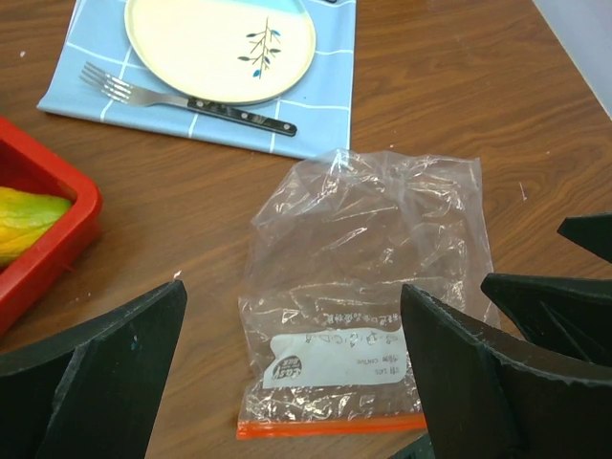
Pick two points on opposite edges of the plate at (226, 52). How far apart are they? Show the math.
Actual size ~ 19.4 cm
Opposite edges: (136, 52), (314, 52)
Size in the image = 314 - 136 = 178 px
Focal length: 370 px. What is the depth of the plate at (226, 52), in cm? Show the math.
Distance = focal length * actual size / size in the image = 370 * 19.4 / 178 = 40.3 cm
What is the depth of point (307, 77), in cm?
43.4
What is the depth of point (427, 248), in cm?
40.0
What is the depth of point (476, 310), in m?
0.393
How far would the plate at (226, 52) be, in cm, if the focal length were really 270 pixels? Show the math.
Distance = focal length * actual size / size in the image = 270 * 19.4 / 178 = 29.4 cm
